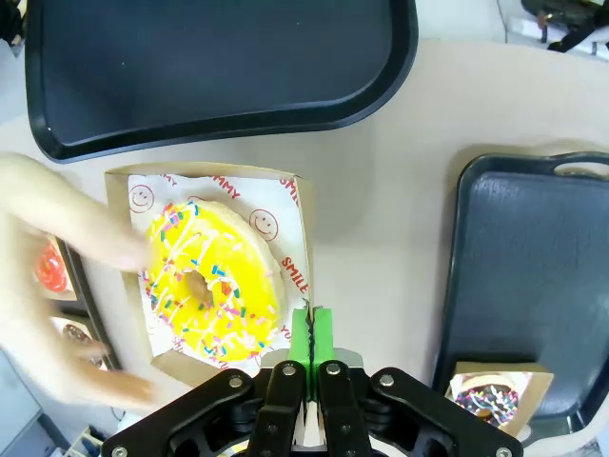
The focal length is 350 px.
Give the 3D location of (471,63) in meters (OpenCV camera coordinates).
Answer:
(0.141, -0.151, 0.252)

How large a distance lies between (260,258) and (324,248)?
192 mm

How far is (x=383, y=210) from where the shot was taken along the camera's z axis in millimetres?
319

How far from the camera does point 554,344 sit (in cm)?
32.8

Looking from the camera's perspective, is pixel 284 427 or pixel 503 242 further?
pixel 503 242

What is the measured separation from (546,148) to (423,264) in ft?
0.553

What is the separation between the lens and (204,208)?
154mm

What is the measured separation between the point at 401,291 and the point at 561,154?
21.0 centimetres

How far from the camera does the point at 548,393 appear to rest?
1.171ft

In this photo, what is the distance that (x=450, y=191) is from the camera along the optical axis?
11.78 inches

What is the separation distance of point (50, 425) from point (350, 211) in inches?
188.34

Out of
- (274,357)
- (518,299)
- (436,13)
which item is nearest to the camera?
(274,357)

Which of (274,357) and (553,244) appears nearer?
(274,357)

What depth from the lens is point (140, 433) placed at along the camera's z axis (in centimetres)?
7.2

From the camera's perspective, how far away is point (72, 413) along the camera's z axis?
8.301 feet

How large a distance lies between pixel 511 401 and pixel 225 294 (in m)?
0.364

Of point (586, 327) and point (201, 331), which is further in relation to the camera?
point (586, 327)

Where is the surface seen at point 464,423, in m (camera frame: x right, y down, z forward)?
(0.041, 0.050, 0.076)

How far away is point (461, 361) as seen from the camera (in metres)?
0.358

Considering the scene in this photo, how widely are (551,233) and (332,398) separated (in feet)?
1.021

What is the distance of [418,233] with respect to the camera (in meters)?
0.322

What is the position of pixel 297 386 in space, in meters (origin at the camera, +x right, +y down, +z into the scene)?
(-0.003, 0.044, 0.096)

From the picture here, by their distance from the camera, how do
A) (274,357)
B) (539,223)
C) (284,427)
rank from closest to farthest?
(284,427)
(274,357)
(539,223)
